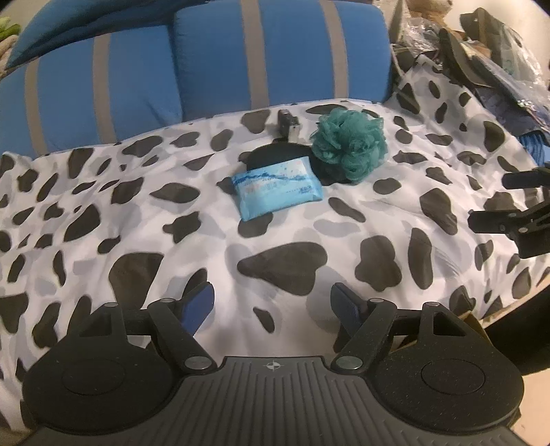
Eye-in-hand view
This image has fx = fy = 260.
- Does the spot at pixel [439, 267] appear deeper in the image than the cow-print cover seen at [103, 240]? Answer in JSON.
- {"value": false}
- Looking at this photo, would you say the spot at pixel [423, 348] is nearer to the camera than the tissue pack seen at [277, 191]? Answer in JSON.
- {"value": true}
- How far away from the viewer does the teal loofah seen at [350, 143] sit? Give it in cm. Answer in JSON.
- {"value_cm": 36.9}
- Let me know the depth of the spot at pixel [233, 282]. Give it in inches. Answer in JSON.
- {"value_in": 11.2}
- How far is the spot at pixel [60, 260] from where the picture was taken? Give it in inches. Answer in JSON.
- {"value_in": 11.7}
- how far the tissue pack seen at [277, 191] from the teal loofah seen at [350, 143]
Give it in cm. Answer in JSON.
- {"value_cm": 13.7}
